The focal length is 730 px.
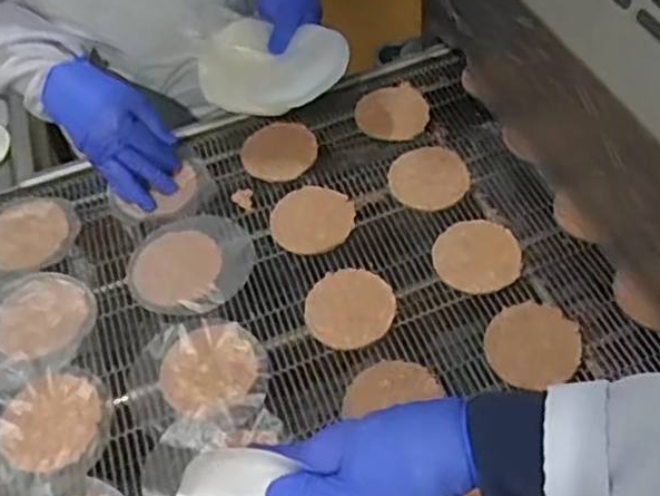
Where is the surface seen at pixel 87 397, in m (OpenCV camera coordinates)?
(-0.213, 0.133, 0.685)

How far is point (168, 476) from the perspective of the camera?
24.42 inches

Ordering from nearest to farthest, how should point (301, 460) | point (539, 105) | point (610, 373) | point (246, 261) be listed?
point (301, 460), point (610, 373), point (539, 105), point (246, 261)

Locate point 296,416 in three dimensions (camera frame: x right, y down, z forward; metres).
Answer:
(-0.027, 0.145, 0.642)

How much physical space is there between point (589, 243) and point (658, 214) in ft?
0.509

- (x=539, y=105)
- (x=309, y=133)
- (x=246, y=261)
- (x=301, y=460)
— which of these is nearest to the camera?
(x=301, y=460)

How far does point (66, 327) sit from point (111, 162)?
0.178 meters

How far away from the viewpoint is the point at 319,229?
2.503ft

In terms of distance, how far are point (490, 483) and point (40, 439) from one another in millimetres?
427

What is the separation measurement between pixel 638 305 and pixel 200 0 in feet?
1.840

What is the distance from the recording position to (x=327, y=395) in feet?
2.146

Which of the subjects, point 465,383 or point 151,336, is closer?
point 465,383

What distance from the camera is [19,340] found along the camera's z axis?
729 mm

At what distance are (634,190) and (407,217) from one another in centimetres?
25.6

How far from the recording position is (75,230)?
0.807 meters

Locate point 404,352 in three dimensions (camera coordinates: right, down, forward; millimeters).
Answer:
(69, 95, 662)

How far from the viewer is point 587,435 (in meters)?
0.383

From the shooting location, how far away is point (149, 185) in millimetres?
814

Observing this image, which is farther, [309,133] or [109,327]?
[309,133]

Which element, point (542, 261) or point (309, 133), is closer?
point (542, 261)

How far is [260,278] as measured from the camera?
74.9cm

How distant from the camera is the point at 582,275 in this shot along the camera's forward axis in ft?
2.253

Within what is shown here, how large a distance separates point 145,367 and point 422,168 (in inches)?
13.52
